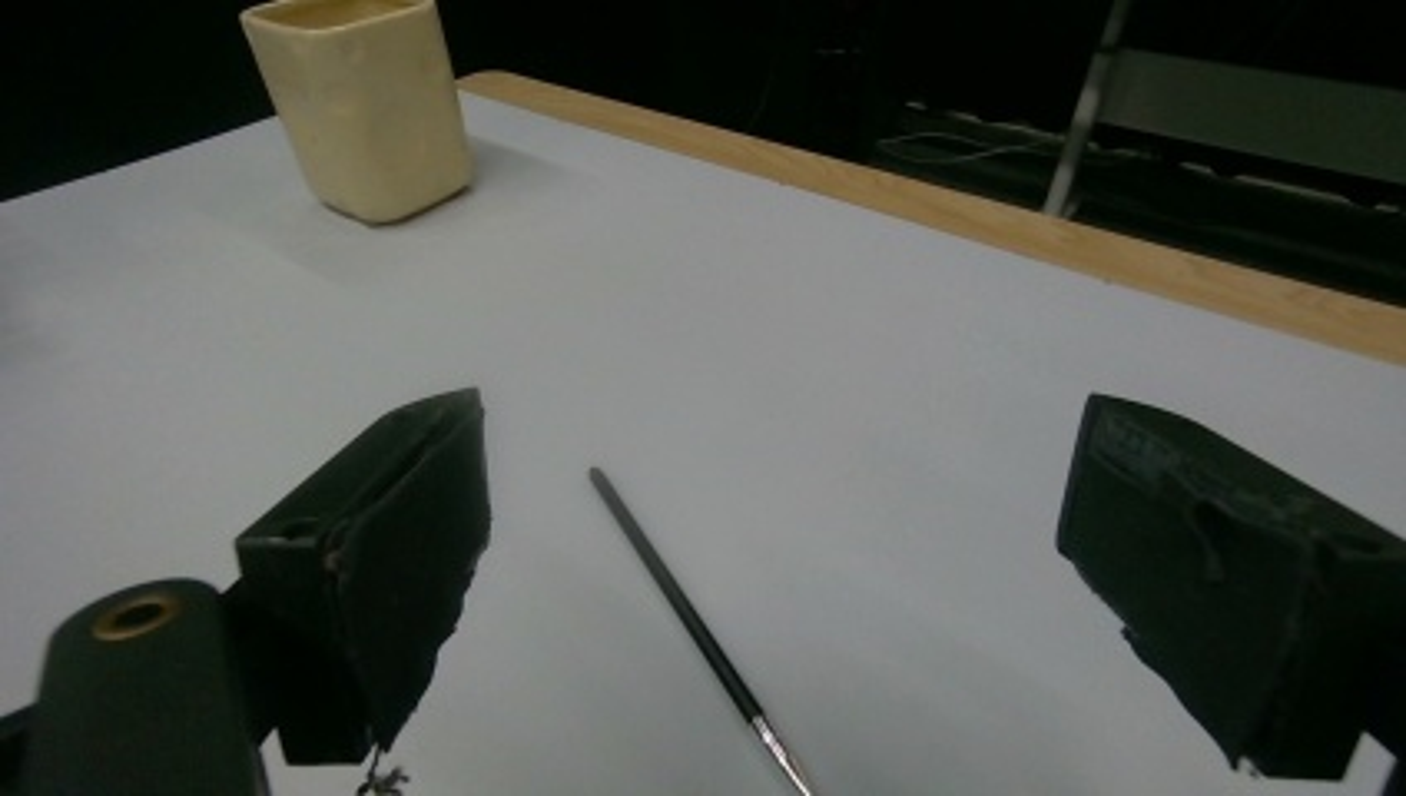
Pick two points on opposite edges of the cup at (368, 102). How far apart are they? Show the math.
Actual size ≈ 9.7 cm
Edge pixels: (284, 124), (451, 82)
Size in the image = sqrt((451 - 284)^2 + (124 - 82)^2) = 172 px
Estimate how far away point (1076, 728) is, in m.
0.204
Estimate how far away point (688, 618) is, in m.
0.232
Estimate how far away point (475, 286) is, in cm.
38.0
